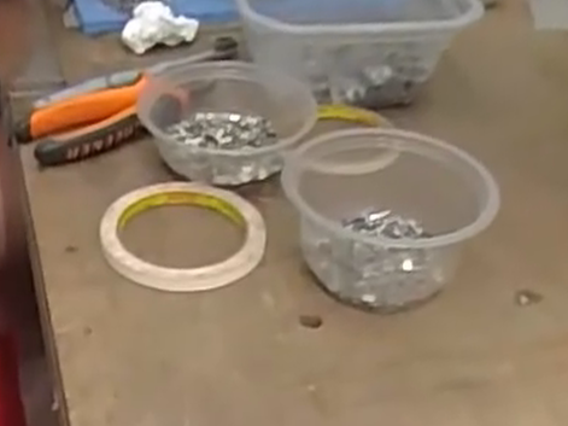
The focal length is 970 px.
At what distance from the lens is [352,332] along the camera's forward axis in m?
0.53

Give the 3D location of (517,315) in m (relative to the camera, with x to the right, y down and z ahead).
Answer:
(0.129, 0.057, 0.547)

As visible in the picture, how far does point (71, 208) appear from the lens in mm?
594

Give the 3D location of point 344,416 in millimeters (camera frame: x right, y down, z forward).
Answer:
(29, 100, 477)

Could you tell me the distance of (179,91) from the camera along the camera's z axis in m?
0.68

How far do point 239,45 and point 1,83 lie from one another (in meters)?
0.18

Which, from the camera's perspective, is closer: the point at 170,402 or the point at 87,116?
the point at 170,402

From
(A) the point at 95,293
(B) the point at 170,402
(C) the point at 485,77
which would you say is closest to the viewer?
(B) the point at 170,402

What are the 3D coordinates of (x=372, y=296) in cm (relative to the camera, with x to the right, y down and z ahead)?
(4.8, 4.6, 53.7)

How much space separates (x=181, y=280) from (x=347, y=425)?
0.13 m

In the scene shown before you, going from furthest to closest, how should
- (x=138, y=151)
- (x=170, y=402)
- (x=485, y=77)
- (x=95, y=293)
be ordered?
1. (x=485, y=77)
2. (x=138, y=151)
3. (x=95, y=293)
4. (x=170, y=402)

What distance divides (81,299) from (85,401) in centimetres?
7.7

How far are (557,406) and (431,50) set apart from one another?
288mm

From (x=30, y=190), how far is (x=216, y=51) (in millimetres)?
221

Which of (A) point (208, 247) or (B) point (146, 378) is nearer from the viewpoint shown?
(B) point (146, 378)

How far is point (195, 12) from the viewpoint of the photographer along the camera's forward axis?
2.605ft

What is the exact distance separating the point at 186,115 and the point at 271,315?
0.674 ft

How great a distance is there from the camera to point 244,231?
1.904 feet

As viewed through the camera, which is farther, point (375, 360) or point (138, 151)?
point (138, 151)

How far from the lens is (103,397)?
0.47 m

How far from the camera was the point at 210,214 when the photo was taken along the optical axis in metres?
0.60

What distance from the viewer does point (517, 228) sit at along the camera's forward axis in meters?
0.61

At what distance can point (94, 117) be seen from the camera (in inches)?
25.90
